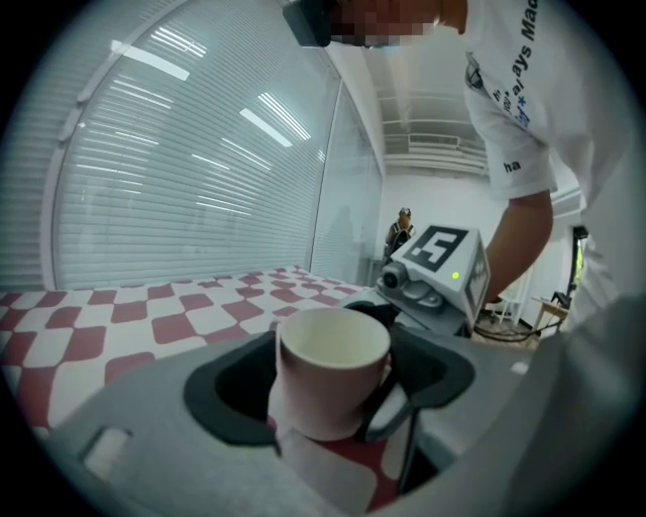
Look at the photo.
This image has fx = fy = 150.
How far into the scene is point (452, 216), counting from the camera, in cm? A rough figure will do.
266 cm
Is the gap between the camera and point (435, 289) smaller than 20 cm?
yep
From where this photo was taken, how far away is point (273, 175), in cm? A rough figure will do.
65 cm
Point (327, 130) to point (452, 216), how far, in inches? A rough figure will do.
124 in
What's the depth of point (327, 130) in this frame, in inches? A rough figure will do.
39 in
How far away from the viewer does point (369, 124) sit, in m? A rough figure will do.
1.86 m
